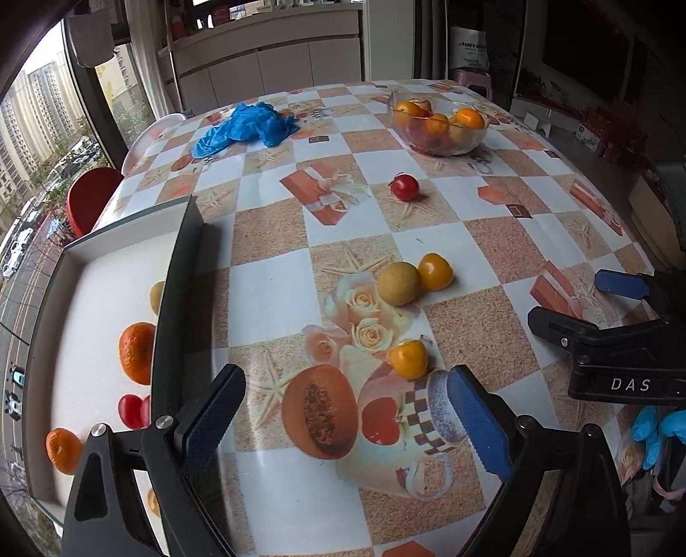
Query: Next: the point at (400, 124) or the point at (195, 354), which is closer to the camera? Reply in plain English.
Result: It's the point at (195, 354).
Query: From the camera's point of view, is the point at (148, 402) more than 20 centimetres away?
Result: No.
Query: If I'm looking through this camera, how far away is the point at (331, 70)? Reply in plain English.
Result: 110.0 centimetres or so.
